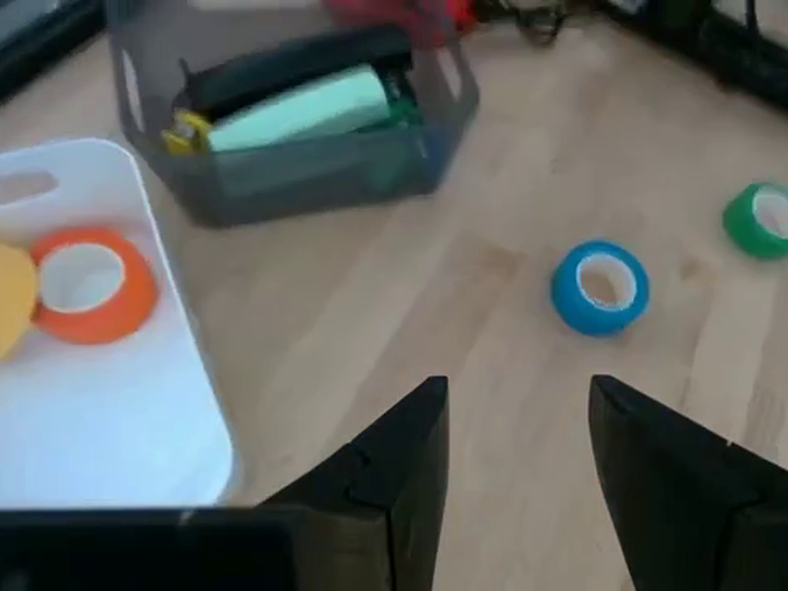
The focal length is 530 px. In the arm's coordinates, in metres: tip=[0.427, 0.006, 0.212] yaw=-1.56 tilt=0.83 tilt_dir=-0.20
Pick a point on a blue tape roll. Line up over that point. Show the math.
Blue tape roll: at (603, 286)
Spot straight below the gripper: (400, 498)
Offset right in the picture ≈ 0.127 m
Offset up in the picture ≈ 0.136 m
Picture right, in the arm's axes = (cos(yaw), sin(yaw)) = (cos(-1.56), sin(-1.56)) = (0.011, -1.000)
Picture up, in the arm's axes = (-sin(yaw), cos(yaw)) = (1.000, 0.011)
Move = offset right × picture right + offset up × picture up = 0.127 × (0.011, -1.000) + 0.136 × (1.000, 0.011) = (0.137, -0.126) m
Target = tip + move = (0.427, 0.006) + (0.137, -0.126) = (0.564, -0.120) m
Distance to move = √(0.137² + (-0.126)²) = 0.186 m
Lined up before moving (within 0.02 m)? 0.186 ≥ 0.02, so no
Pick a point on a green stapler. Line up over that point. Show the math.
Green stapler: at (301, 105)
Spot straight below the gripper: (400, 498)
Offset right in the picture ≈ -0.081 m
Offset up in the picture ≈ 0.223 m
Picture right, in the arm's axes = (cos(yaw), sin(yaw)) = (cos(-1.56), sin(-1.56)) = (0.011, -1.000)
Picture up, in the arm's axes = (-sin(yaw), cos(yaw)) = (1.000, 0.011)
Move = offset right × picture right + offset up × picture up = -0.081 × (0.011, -1.000) + 0.223 × (1.000, 0.011) = (0.222, 0.083) m
Target = tip + move = (0.427, 0.006) + (0.222, 0.083) = (0.649, 0.089) m
Distance to move = √(0.222² + 0.083²) = 0.237 m
Lined up before moving (within 0.02 m)? 0.237 ≥ 0.02, so no
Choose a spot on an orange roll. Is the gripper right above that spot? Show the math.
Orange roll: at (91, 284)
Spot straight below the gripper: (400, 498)
Offset right in the picture ≈ -0.176 m
Offset up in the picture ≈ 0.102 m
Picture right, in the arm's axes = (cos(yaw), sin(yaw)) = (cos(-1.56), sin(-1.56)) = (0.011, -1.000)
Picture up, in the arm's axes = (-sin(yaw), cos(yaw)) = (1.000, 0.011)
Move = offset right × picture right + offset up × picture up = -0.176 × (0.011, -1.000) + 0.102 × (1.000, 0.011) = (0.100, 0.177) m
Target = tip + move = (0.427, 0.006) + (0.100, 0.177) = (0.527, 0.183) m
Distance to move = √(0.100² + 0.177²) = 0.203 m
Lined up (within 0.02 m)? 0.203 ≥ 0.02, so no
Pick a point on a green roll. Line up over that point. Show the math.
Green roll: at (767, 222)
Spot straight below the gripper: (400, 498)
Offset right in the picture ≈ 0.266 m
Offset up in the picture ≈ 0.201 m
Picture right, in the arm's axes = (cos(yaw), sin(yaw)) = (cos(-1.56), sin(-1.56)) = (0.011, -1.000)
Picture up, in the arm's axes = (-sin(yaw), cos(yaw)) = (1.000, 0.011)
Move = offset right × picture right + offset up × picture up = 0.266 × (0.011, -1.000) + 0.201 × (1.000, 0.011) = (0.204, -0.264) m
Target = tip + move = (0.427, 0.006) + (0.204, -0.264) = (0.631, -0.258) m
Distance to move = √(0.204² + (-0.264)²) = 0.334 m
Lined up before moving (within 0.02 m)? 0.334 ≥ 0.02, so no
